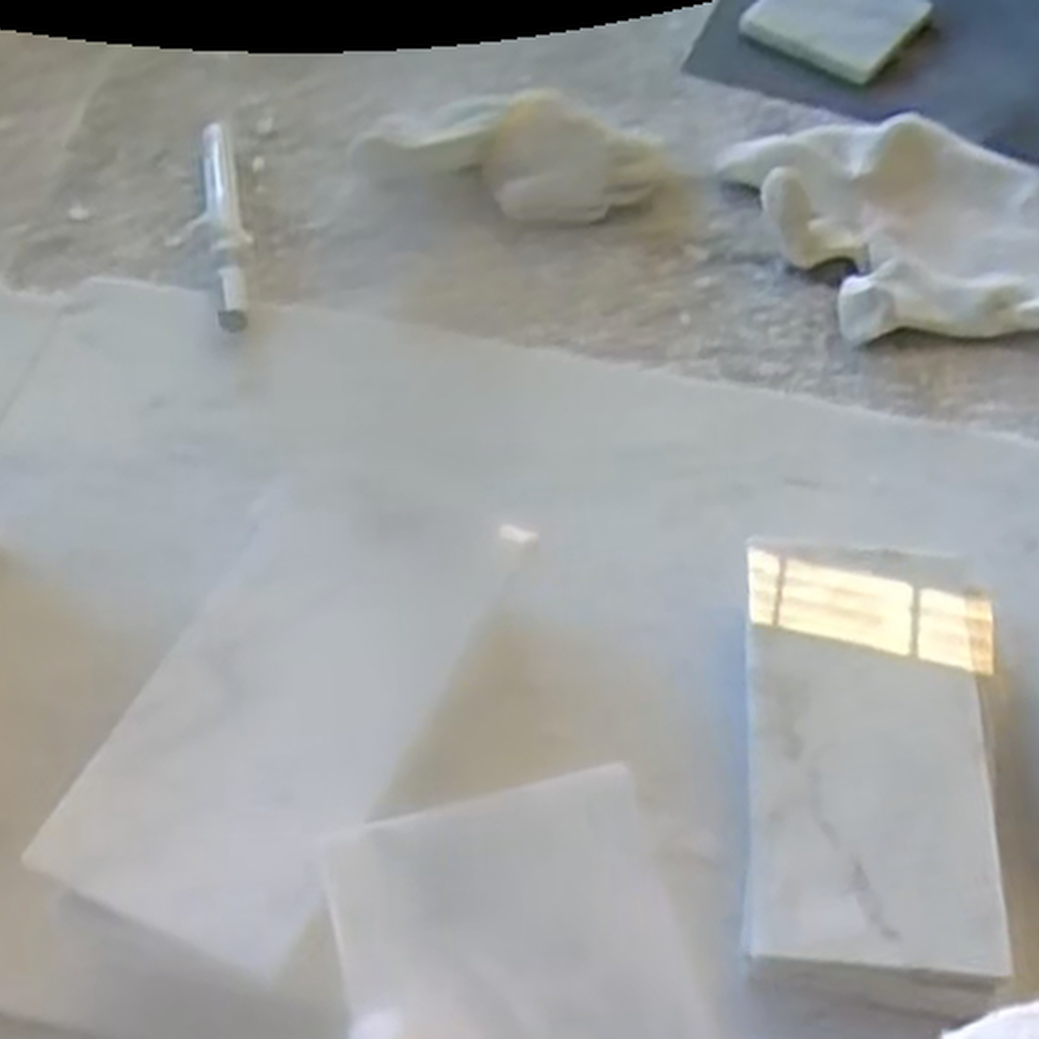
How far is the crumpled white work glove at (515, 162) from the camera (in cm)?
62.9
